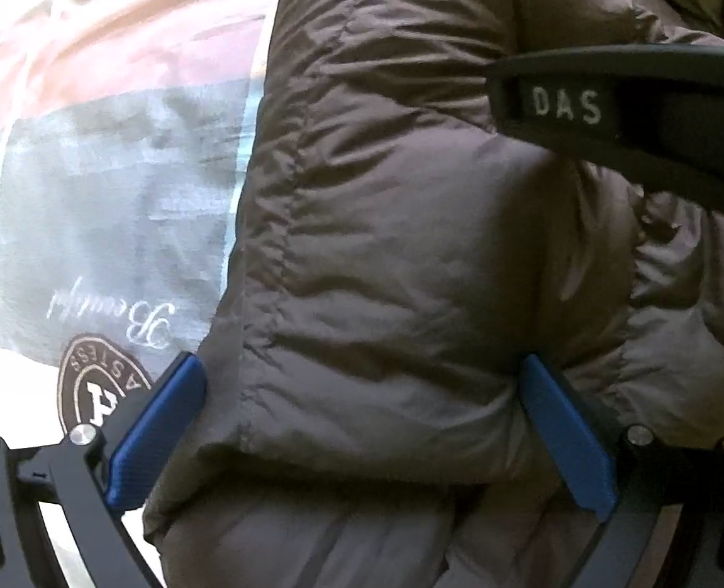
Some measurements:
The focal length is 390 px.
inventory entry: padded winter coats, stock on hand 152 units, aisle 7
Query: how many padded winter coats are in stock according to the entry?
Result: 152 units
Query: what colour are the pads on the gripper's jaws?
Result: dark blue
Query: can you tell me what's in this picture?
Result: a dark, puffy quilted item lies on a light printed fabric, with a gripper's two jaws reaching in from the bottom and a black part marked das at the upper right.
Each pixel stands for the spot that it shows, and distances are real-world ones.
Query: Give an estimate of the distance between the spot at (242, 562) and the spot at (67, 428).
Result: Between the spot at (242, 562) and the spot at (67, 428), the distance is 127 millimeters.
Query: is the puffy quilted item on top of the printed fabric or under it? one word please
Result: on
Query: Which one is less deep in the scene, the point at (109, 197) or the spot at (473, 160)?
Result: In this photo, of the point at (109, 197) and the spot at (473, 160), the one closer to the camera is the spot at (473, 160).
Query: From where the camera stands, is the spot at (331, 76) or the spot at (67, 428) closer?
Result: Of the two, the spot at (331, 76) and the spot at (67, 428), the one nearest the camera is the spot at (331, 76).
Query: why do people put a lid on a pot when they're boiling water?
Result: a lid keeps the heat in so the water boils faster.
